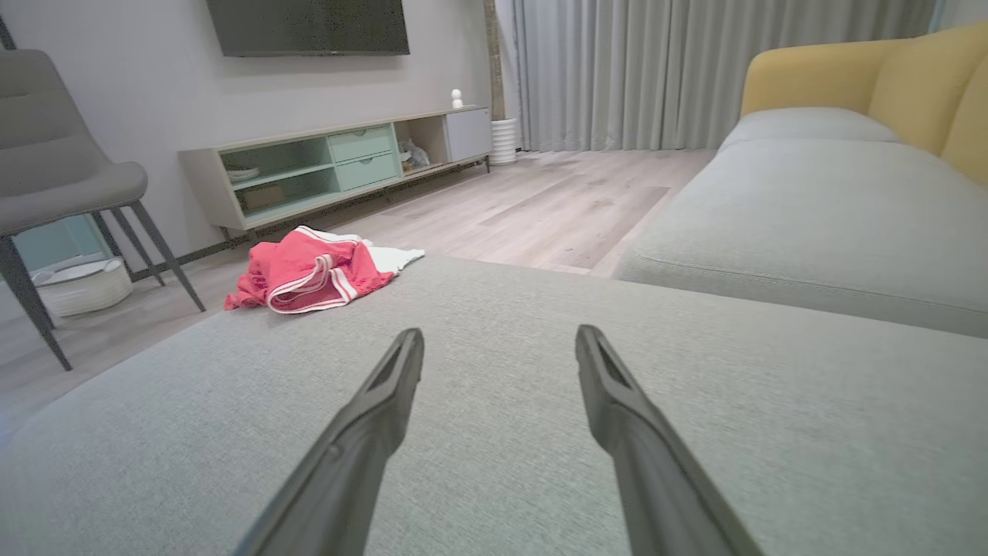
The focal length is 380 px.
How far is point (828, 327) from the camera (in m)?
0.298
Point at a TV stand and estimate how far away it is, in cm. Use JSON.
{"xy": [313, 168], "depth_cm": 196.0}
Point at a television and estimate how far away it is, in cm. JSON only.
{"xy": [265, 28], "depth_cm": 181.9}
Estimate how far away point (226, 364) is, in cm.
34.4
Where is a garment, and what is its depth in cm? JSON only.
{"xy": [310, 272], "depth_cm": 43.1}
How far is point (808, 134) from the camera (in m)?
1.273
